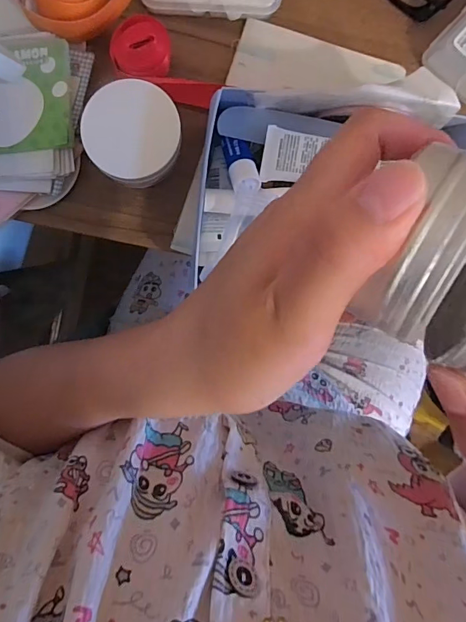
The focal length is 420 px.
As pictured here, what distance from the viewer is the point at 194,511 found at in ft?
0.787

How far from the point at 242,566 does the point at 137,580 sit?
0.048m

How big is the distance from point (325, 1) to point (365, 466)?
0.359 metres

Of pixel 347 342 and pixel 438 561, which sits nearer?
pixel 438 561

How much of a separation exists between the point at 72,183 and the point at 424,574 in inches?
13.16

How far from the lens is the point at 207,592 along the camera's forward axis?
20.7 centimetres

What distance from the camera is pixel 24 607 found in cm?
17.7

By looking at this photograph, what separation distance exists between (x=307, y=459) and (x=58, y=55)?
1.124 feet

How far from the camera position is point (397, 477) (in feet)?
1.011

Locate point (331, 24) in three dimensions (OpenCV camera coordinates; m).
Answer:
(0.084, -0.245, 0.333)

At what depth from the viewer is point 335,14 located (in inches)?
13.06

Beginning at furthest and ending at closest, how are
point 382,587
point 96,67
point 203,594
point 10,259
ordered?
point 10,259 → point 96,67 → point 382,587 → point 203,594

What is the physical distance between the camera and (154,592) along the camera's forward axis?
0.678ft

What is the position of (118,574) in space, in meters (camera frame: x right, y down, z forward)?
(-0.053, 0.114, 0.209)

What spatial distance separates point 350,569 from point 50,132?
0.322 m

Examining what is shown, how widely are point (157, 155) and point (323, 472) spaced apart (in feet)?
0.775

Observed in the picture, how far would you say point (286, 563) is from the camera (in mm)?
244

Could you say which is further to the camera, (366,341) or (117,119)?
(366,341)

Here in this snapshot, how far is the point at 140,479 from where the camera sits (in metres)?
0.247

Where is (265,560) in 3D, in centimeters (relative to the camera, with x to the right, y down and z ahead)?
(1.3, 11.6, 23.3)

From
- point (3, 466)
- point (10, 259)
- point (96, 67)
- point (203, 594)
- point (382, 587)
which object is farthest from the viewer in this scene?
point (10, 259)

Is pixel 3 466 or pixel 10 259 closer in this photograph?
pixel 3 466

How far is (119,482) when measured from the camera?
0.227 meters
